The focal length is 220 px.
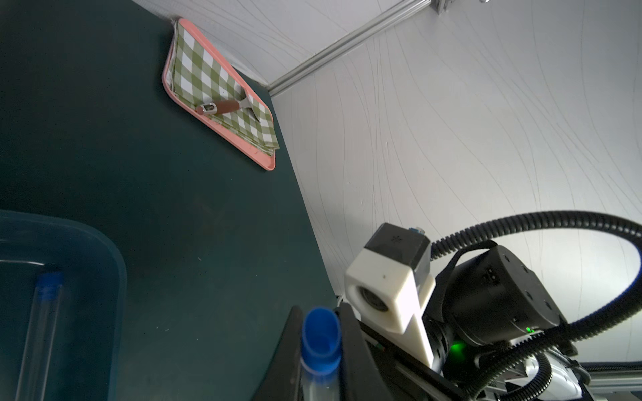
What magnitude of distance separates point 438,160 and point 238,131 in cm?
53.5

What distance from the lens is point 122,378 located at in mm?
224

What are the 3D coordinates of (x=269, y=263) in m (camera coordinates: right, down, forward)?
(-0.104, 0.139, 0.481)

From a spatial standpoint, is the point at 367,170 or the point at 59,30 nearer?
the point at 59,30

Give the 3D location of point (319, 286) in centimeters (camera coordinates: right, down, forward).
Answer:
(0.4, 24.7, 64.3)

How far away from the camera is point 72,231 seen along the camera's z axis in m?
0.18

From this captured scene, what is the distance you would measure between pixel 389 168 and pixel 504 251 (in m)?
0.52

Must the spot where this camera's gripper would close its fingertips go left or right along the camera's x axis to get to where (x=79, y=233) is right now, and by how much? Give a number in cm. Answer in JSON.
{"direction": "left", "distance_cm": 19.6}

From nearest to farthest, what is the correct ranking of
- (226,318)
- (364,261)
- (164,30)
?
1. (364,261)
2. (226,318)
3. (164,30)

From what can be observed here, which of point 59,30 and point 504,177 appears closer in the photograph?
point 59,30

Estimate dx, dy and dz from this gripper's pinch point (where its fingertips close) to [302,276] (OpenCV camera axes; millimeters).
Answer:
(-39, 149, 488)

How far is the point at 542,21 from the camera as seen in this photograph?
538 mm

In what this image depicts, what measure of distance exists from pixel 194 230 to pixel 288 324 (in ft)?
1.05

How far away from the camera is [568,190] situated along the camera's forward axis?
0.54 meters

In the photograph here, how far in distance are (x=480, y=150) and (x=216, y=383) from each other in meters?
0.73

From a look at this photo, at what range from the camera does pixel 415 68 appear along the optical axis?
0.64 metres

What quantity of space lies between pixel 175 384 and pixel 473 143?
751mm

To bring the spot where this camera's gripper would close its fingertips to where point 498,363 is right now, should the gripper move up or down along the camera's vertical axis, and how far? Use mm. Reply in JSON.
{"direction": "down", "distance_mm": 67}

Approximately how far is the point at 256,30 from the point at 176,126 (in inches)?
13.39

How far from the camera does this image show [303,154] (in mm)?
769

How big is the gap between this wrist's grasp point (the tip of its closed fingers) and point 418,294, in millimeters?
62

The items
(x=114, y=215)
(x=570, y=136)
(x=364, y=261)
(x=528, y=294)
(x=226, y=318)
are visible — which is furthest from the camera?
(x=570, y=136)

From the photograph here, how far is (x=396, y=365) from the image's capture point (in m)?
0.14

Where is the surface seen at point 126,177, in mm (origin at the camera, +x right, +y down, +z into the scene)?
(-242, -20, 284)

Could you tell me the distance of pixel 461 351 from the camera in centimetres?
18.7

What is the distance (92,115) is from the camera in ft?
0.89
